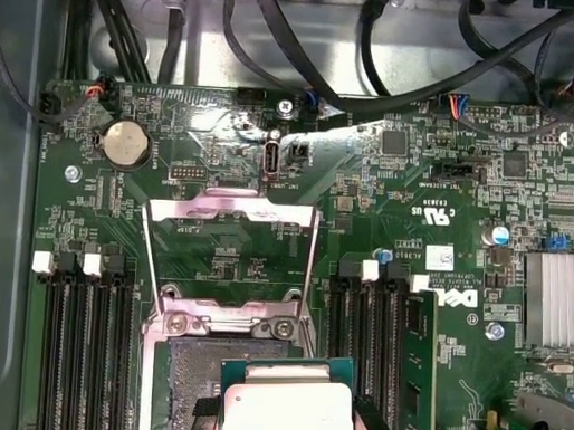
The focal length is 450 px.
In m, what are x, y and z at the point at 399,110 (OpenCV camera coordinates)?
(0.053, -0.049, 0.213)

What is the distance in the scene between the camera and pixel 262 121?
0.206 m

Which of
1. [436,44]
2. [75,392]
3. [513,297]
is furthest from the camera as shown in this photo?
[436,44]

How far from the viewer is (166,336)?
0.189 m

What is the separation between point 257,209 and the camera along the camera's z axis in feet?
0.652

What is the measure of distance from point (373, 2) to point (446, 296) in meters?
0.145

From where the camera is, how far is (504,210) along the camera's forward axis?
213mm

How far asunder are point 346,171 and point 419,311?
0.070 m

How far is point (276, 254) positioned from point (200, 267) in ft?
0.113

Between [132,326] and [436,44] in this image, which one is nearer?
[132,326]

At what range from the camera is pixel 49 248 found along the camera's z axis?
0.625 ft

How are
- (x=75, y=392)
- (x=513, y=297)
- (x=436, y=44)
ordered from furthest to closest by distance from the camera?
(x=436, y=44)
(x=513, y=297)
(x=75, y=392)

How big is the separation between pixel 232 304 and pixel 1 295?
9.5cm

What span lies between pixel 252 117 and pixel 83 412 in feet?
0.494

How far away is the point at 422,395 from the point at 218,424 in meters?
0.087

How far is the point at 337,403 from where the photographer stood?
14.2 cm

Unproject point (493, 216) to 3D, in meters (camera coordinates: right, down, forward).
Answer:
(0.096, 0.001, 0.212)

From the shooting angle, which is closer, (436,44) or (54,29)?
(54,29)

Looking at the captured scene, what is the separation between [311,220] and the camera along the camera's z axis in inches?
7.94

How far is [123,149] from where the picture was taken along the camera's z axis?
0.193 metres

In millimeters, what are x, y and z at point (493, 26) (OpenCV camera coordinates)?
(107, -98, 239)

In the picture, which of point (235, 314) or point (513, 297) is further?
point (513, 297)

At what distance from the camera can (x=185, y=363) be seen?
188mm
